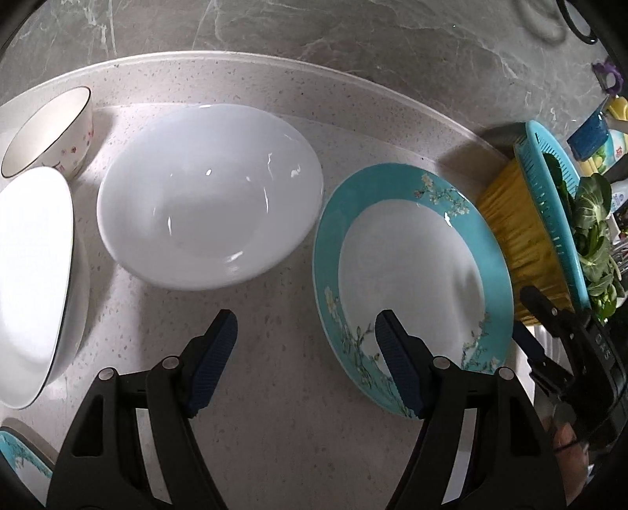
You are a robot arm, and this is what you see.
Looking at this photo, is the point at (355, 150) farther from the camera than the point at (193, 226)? yes
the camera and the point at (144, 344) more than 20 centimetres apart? no
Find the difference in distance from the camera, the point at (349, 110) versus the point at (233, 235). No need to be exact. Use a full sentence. The point at (349, 110) is more remote from the camera than the point at (233, 235) by 10 centimetres.
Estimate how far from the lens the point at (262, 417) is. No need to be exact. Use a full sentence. Measured from the camera, the point at (262, 417) is 13 centimetres away.
